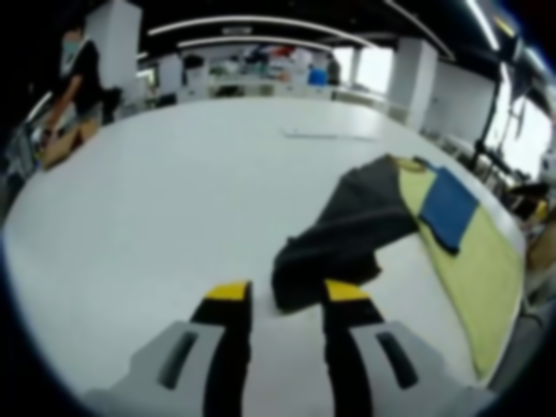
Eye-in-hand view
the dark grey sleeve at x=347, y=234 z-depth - 16.6 centimeters.
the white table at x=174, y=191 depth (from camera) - 21.3 centimeters.
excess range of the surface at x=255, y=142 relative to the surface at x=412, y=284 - 21.0 centimeters.
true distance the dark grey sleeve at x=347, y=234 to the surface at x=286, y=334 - 10.4 centimeters.
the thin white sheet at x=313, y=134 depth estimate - 41.0 centimeters.
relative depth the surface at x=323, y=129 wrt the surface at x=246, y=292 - 36.3 centimeters.
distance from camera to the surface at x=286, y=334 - 10.7 centimeters.
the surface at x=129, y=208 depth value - 18.0 centimeters.
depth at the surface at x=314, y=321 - 11.6 centimeters.
